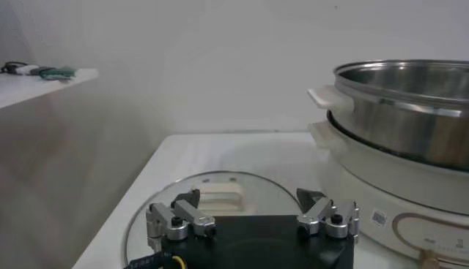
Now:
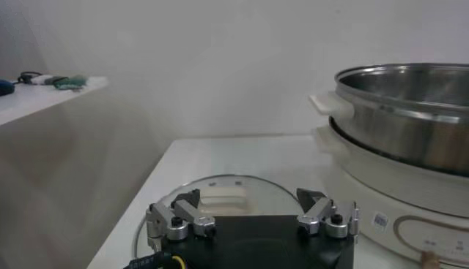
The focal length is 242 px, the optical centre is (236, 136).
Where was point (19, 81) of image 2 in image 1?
[3, 71]
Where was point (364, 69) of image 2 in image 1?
[364, 65]
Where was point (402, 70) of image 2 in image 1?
[402, 66]
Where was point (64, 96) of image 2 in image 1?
[52, 87]
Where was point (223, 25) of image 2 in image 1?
[218, 18]
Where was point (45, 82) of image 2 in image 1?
[30, 73]
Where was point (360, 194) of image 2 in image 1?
[359, 191]
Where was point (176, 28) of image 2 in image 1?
[170, 20]
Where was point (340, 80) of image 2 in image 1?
[339, 74]
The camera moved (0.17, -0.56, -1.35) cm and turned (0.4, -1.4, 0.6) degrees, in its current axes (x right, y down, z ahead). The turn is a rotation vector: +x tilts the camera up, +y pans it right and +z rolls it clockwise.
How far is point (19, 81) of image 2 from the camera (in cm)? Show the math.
Match in image 1: (3, 71)
Lens distortion: small
Corrected for the turn = (3, 71) rotated by (-0.4, 1.4, -0.6) degrees = (14, 77)
Disparity in x = 14 - 19 = -5 px, too small to triangulate
Estimated depth ~ 54.6 cm
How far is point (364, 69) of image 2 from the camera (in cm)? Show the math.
Match in image 1: (364, 65)
Lens distortion: small
Corrected for the turn = (364, 65) rotated by (-0.4, 1.4, -0.6) degrees = (371, 65)
Disparity in x = 371 - 364 = 7 px, too small to triangulate
Estimated depth ~ 44.6 cm
